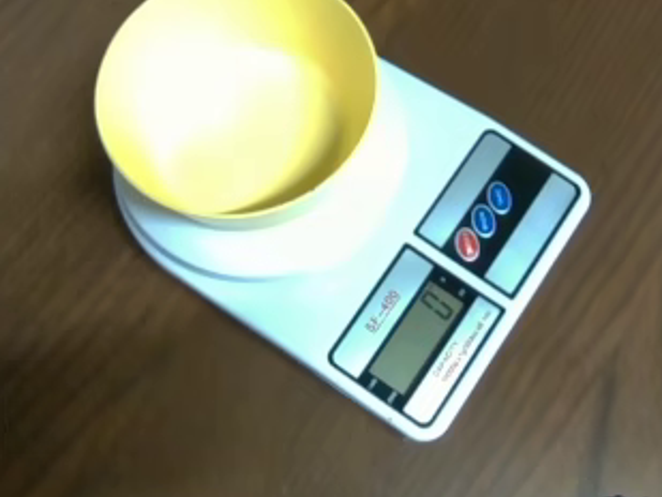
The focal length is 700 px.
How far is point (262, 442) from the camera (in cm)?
32.5
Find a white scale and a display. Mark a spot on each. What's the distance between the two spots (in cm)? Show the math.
White scale: at (384, 283), depth ~ 32.2 cm
Display: at (438, 307), depth ~ 32.0 cm
Difference in the image plane ~ 2.7 cm
Depth difference = 32.2 - 32.0 = 0.2 cm
Straight-line distance = sqrt(difference in the image plane**2 + depth difference**2) = sqrt(2.7**2 + 0.2**2) = 2.7 cm
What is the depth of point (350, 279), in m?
0.323
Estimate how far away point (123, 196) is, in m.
0.337
